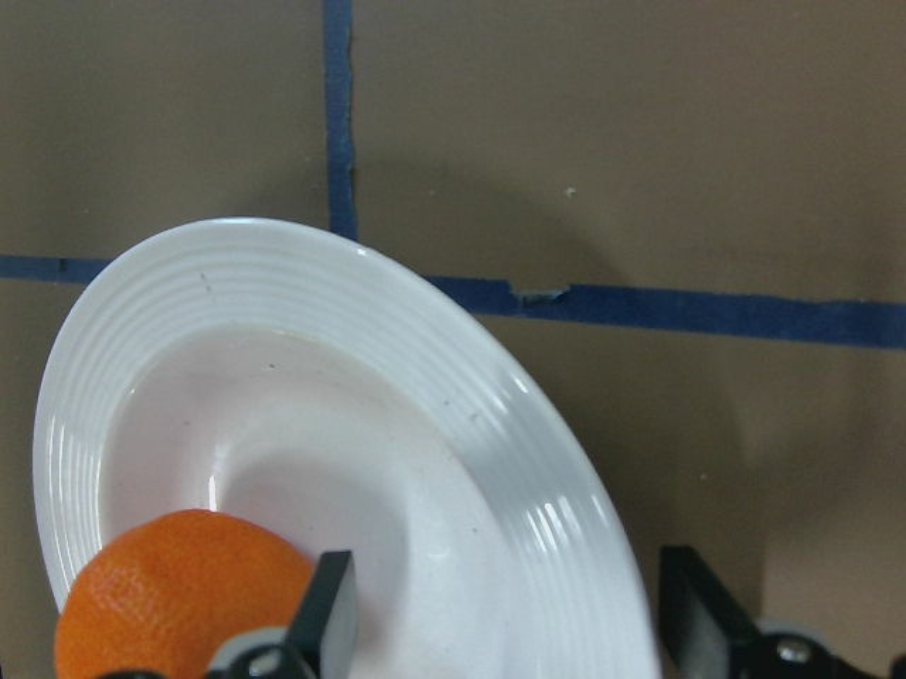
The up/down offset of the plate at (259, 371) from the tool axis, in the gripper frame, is 0.043 m up.
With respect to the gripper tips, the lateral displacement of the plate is 0.072 m left.
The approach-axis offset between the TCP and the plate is 0.046 m.
